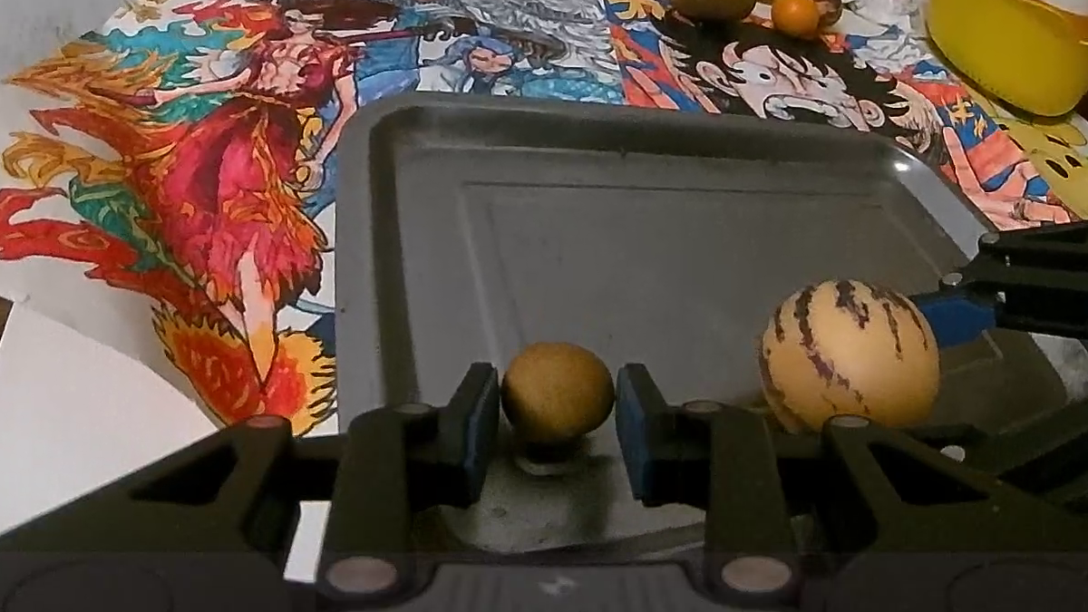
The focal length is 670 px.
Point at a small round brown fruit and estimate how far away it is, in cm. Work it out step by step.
Location: (555, 387)
Edges: (558, 343), (558, 444)
Size in pixels = 444 - 343 = 101 px
True size ≈ 2.4 cm
Depth = focal length * true size / size in pixels = 670 * 2.4 / 101 = 15.9 cm
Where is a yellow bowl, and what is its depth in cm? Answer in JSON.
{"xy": [1004, 39], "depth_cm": 45.1}
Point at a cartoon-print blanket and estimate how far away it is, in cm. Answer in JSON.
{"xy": [147, 182], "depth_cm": 19.7}
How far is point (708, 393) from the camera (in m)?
0.20
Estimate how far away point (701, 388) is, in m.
0.20
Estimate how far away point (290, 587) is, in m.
0.05
